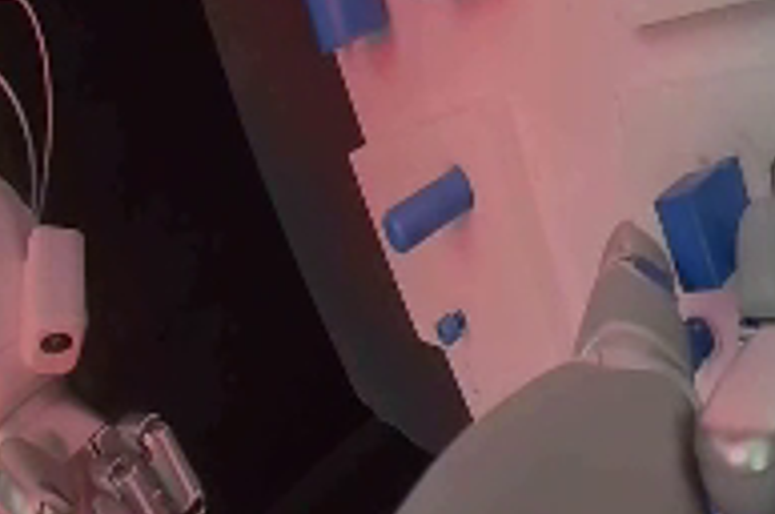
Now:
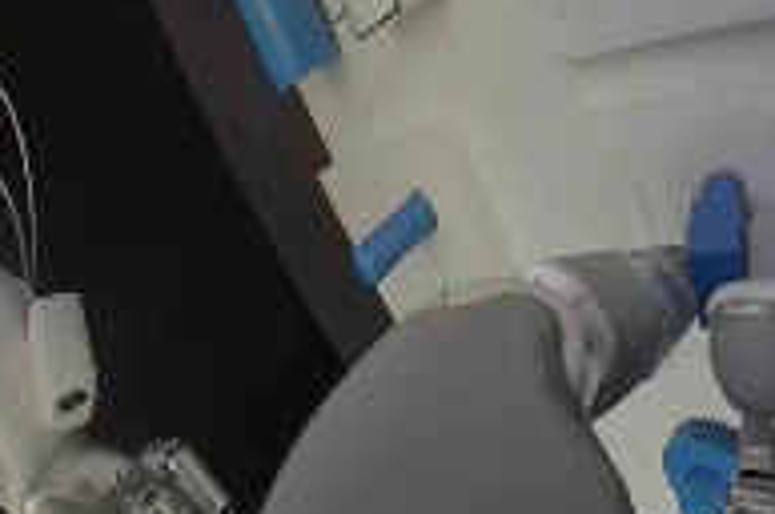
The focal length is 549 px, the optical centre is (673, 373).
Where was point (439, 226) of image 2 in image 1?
[475, 205]
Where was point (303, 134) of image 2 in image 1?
[337, 109]
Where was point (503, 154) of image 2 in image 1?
[555, 131]
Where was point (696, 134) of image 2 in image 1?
[772, 105]
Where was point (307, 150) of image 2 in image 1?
[339, 127]
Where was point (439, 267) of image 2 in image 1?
[468, 248]
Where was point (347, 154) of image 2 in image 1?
[381, 132]
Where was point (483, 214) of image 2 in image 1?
[524, 197]
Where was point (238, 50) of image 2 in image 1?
[279, 23]
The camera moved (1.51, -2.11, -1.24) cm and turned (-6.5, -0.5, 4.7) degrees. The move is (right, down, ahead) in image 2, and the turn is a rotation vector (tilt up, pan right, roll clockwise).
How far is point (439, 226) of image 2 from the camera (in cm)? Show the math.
Same point in image 1: (475, 205)
Lens distortion: too large to triangulate
Estimated depth: about 21.8 cm
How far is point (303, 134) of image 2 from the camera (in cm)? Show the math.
Same point in image 1: (337, 109)
Lens distortion: too large to triangulate
Estimated depth: about 27.4 cm
